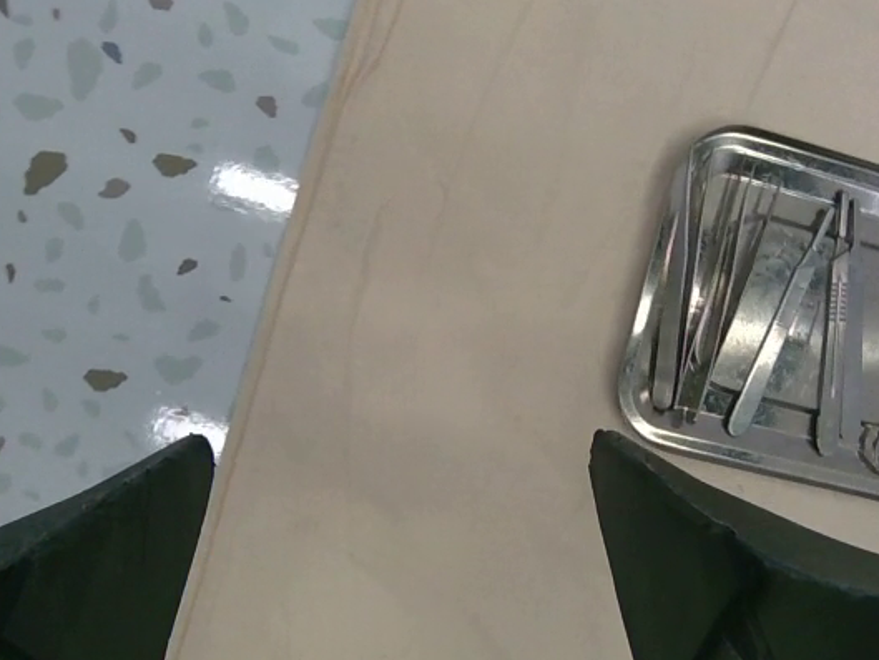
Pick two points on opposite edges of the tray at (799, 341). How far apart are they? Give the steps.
Physical size ≈ 16.6 cm
Edge pixels: (769, 472), (842, 156)
Size in pixels = sqrt((842 - 769)^2 + (472 - 156)^2) = 324 px
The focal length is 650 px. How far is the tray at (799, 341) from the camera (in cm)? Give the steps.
Distance = focal length * physical size / size in pixels = 650 * 16.6 / 324 = 33.3 cm
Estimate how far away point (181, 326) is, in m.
0.309
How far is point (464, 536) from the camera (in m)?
0.332
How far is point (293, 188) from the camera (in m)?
0.308
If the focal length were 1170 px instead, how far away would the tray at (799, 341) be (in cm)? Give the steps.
Distance = focal length * physical size / size in pixels = 1170 * 16.6 / 324 = 59.9 cm
